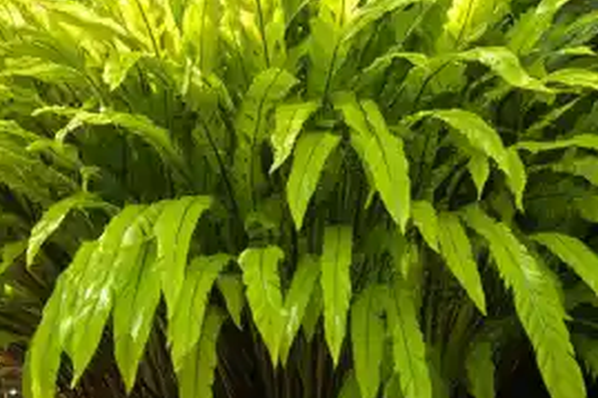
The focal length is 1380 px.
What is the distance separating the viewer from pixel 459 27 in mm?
2013

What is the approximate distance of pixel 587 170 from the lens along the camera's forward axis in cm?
192

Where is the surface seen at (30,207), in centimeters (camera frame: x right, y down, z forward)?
(-43, 1, 219)

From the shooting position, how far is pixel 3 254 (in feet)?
6.79

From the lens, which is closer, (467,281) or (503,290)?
(467,281)

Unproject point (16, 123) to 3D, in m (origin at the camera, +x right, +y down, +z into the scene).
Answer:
(-0.42, -0.11, 2.04)

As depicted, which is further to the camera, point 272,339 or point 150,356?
point 150,356

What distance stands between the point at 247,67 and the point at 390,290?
1.34ft

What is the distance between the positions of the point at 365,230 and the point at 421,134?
16 centimetres

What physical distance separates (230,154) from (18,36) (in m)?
0.41

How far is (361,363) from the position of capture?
1823 mm

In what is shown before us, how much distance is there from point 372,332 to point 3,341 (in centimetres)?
67

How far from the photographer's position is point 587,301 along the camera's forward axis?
2.06 meters

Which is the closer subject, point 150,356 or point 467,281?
point 467,281

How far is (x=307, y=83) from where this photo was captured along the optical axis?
2023 mm

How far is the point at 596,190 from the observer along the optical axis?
2.08 meters

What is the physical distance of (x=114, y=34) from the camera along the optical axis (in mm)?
2067

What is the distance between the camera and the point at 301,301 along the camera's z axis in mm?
1800

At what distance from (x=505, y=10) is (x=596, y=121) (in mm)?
223

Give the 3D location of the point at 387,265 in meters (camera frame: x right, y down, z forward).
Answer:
(0.13, 0.09, 1.96)

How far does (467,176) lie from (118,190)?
532 mm
